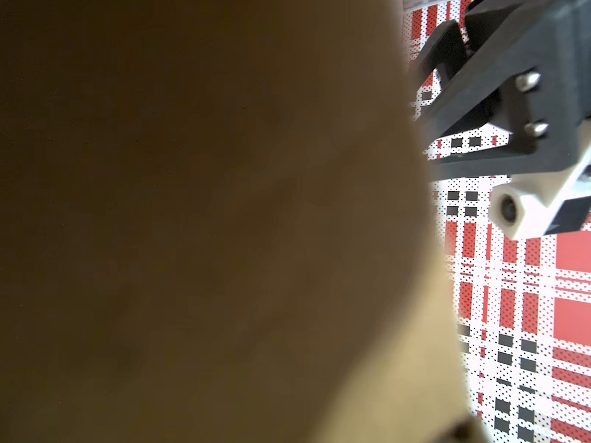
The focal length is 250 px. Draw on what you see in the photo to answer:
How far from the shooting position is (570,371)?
394 mm

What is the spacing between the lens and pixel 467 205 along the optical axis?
49.9cm

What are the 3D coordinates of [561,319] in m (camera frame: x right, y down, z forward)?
(0.465, 0.160, 0.406)

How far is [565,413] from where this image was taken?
39.2cm

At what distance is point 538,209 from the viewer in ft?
0.49

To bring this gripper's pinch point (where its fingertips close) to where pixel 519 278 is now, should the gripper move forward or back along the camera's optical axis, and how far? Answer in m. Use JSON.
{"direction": "forward", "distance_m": 0.347}

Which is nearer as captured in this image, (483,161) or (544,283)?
(483,161)

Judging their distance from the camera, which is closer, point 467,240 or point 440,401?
point 440,401

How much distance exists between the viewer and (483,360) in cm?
46.0

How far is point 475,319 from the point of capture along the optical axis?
1.553ft

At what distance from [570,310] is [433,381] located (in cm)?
56.8

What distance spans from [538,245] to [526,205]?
1.349 ft

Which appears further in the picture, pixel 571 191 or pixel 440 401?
pixel 571 191

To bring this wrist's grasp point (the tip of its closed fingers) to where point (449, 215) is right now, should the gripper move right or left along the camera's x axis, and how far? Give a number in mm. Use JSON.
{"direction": "right", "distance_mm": 327}

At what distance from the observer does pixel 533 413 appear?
1.360 feet

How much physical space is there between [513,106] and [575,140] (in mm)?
27

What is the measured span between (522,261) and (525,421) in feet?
0.86

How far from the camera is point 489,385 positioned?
452 millimetres

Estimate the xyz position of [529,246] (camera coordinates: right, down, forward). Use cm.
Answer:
(43.9, 4.4, 43.8)

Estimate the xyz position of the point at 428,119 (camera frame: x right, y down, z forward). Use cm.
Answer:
(6.5, -4.6, 11.5)

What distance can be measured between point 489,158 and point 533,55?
0.04 m

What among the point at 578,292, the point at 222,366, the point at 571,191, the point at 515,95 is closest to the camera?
the point at 222,366

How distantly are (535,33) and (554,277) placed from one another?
0.53m

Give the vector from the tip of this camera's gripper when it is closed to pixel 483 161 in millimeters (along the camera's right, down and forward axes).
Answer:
(87, -76, 21)

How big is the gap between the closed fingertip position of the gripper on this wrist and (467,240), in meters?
0.53

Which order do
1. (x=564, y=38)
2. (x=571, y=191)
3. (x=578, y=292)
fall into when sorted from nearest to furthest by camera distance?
(x=564, y=38), (x=571, y=191), (x=578, y=292)

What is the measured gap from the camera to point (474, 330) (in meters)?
0.47
